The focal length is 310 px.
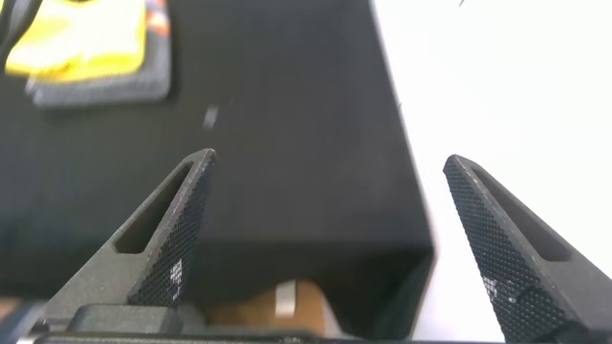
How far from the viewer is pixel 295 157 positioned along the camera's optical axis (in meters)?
0.42

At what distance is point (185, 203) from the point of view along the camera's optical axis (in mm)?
95

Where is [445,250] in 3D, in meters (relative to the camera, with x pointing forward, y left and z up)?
(0.385, -0.176, -0.094)

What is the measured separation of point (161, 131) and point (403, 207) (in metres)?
0.34

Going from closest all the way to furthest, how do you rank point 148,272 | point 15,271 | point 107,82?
1. point 148,272
2. point 15,271
3. point 107,82

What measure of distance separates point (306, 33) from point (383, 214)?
14.61 inches

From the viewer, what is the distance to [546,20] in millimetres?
385

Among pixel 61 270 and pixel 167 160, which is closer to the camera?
pixel 61 270

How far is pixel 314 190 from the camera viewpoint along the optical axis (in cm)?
40.0

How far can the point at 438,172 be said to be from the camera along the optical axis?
44.4 centimetres

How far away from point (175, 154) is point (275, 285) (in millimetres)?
209

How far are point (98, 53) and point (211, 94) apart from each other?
0.14 metres

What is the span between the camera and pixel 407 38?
541 mm

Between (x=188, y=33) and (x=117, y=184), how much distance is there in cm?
29.8

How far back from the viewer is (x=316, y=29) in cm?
58.8

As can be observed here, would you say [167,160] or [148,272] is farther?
[167,160]

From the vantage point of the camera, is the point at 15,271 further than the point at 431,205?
No

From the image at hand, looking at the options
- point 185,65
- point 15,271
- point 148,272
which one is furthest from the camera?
point 185,65

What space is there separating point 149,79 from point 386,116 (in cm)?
34.9

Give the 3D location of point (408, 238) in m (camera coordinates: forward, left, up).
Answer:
(0.387, -0.131, -0.079)

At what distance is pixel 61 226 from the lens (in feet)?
1.08

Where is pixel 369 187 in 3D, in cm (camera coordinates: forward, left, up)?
(41.6, -8.8, -1.7)

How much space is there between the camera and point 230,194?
1.240ft
